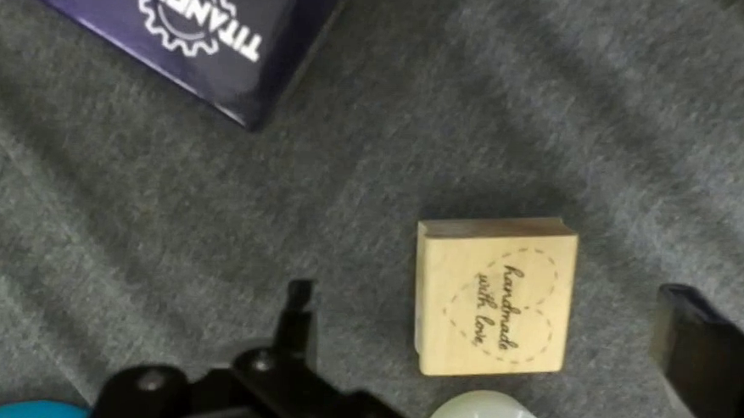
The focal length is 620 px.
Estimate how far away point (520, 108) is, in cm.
20.5
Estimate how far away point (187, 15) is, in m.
0.138
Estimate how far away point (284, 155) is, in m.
0.207
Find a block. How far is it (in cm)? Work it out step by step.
Pixel: (496, 301)
Opposite edges: (415, 296), (573, 296)
Apparent span = 573 − 415 = 158 px
Physical span ≈ 5.1 cm
Depth = focal length × physical span / apparent span = 620 × 5.1 / 158 = 20.0 cm
